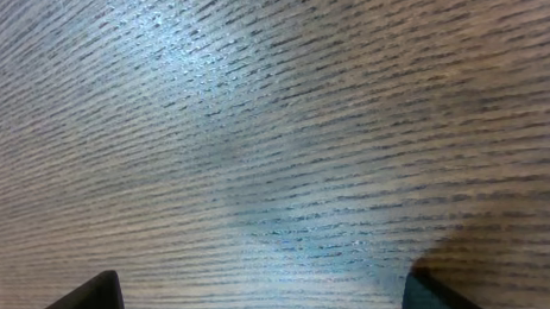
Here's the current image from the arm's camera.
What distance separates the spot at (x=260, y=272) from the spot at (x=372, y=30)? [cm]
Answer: 7.8 cm.
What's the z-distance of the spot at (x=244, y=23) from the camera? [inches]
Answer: 3.3 in.
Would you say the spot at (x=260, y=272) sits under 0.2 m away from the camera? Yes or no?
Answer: Yes.
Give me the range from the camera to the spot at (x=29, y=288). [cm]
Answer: 19.6 cm.
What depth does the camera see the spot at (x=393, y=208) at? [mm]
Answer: 90 mm.
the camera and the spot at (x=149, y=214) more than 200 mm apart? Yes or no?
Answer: No.
